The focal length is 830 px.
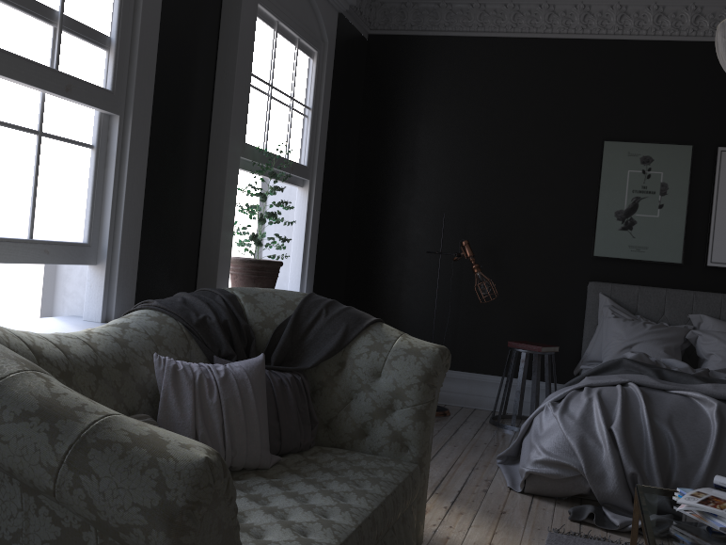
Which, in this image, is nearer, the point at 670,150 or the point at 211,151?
the point at 211,151

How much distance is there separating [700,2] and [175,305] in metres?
5.82

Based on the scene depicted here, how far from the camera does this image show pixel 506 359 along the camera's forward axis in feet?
25.7

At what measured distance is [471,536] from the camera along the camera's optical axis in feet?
13.7

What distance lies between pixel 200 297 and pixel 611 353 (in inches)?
162

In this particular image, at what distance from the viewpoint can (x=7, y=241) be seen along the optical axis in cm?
338

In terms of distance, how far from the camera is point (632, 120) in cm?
755

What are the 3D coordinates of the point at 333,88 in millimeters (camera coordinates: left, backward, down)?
(261, -7329, -1625)

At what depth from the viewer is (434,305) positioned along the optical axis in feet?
26.3

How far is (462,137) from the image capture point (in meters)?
7.96

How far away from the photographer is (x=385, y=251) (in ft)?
26.7

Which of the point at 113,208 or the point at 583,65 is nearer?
the point at 113,208

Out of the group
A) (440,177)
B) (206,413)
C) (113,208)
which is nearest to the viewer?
(206,413)

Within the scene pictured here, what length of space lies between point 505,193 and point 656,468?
368cm

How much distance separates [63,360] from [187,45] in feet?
8.17

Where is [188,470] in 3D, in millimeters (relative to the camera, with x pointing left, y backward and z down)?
(329, -1583, 373)

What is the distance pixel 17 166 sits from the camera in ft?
11.2

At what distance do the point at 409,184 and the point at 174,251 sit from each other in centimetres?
367

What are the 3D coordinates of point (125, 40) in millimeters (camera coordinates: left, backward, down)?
(1125, -3945, -1097)

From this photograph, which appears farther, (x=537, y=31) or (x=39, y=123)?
(x=537, y=31)

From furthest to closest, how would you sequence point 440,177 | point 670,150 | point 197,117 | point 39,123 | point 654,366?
point 440,177, point 670,150, point 654,366, point 197,117, point 39,123

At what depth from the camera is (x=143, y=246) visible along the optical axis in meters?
4.50

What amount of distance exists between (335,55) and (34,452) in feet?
20.2
